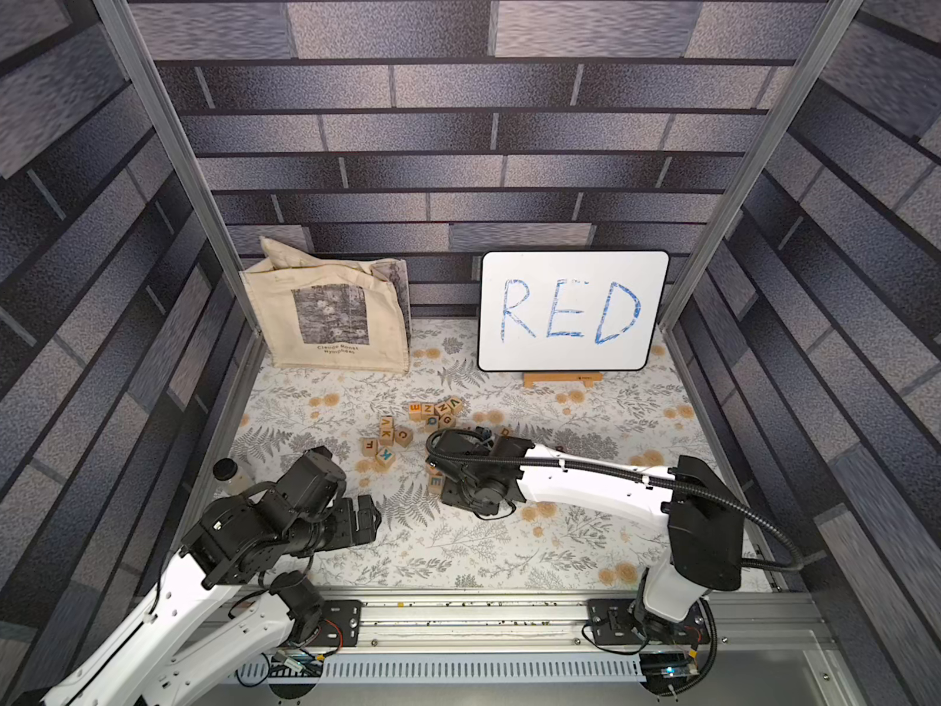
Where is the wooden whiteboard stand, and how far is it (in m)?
(529, 379), 1.068 m
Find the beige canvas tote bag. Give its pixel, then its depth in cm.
(309, 310), 100.8 cm
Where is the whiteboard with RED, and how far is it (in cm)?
(579, 309), 98.4 cm
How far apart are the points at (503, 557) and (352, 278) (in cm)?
65.8
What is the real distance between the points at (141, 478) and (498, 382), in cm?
78.4
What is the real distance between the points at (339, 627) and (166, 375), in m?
0.59
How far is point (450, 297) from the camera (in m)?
1.23
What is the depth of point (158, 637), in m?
0.41
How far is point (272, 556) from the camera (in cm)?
46.8
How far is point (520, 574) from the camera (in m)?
0.81
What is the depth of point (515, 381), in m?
1.10
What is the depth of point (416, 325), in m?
1.23
